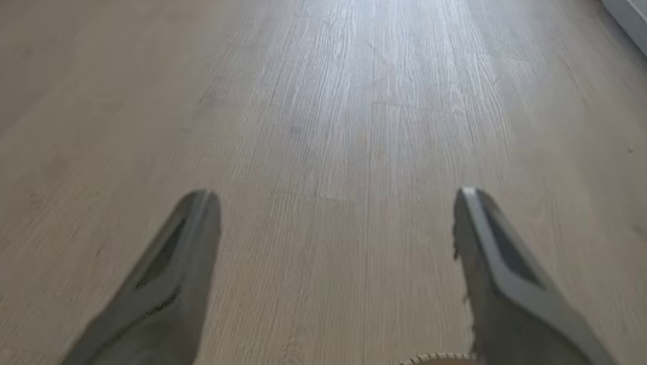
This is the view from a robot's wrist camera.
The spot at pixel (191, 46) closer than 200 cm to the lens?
yes
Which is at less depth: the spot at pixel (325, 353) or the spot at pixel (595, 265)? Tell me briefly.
That's the spot at pixel (325, 353).
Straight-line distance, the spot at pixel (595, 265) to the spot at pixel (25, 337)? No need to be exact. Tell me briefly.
Just about 73 cm.
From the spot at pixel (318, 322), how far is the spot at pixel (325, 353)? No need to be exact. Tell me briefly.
Just about 4 cm.
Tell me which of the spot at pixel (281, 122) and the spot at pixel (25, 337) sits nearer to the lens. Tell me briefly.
The spot at pixel (25, 337) is in front.
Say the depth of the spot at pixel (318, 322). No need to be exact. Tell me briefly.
About 71 cm.
